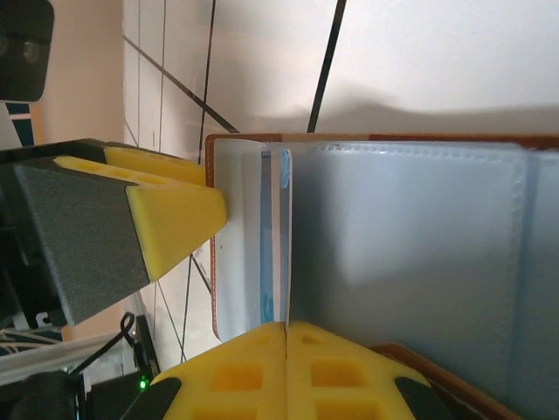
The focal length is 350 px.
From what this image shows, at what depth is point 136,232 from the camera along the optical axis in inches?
4.64

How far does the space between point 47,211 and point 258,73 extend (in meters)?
0.090

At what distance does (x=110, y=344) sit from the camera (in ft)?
1.330

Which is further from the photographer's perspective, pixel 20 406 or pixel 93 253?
pixel 20 406

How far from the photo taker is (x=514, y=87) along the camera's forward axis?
2.30 inches

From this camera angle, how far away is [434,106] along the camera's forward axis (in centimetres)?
7.1

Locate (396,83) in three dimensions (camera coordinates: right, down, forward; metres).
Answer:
(0.027, -0.030, 0.079)

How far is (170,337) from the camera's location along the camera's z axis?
323 millimetres

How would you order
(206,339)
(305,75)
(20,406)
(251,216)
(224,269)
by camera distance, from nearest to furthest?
(305,75)
(251,216)
(224,269)
(206,339)
(20,406)

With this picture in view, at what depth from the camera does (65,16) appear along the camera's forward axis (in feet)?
1.361

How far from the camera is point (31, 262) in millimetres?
122

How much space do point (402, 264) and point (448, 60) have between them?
4.3cm

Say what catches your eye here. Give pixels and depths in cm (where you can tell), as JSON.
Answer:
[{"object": "clear sleeve", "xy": [410, 262]}, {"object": "blue-edged credit card", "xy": [285, 236], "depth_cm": 10.5}]

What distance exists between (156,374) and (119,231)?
1.099 feet

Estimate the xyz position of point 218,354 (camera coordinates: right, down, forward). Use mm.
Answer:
(-13, 29, 72)

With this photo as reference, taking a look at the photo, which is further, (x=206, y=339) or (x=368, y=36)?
(x=206, y=339)

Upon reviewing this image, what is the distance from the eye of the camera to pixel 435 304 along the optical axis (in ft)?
0.221
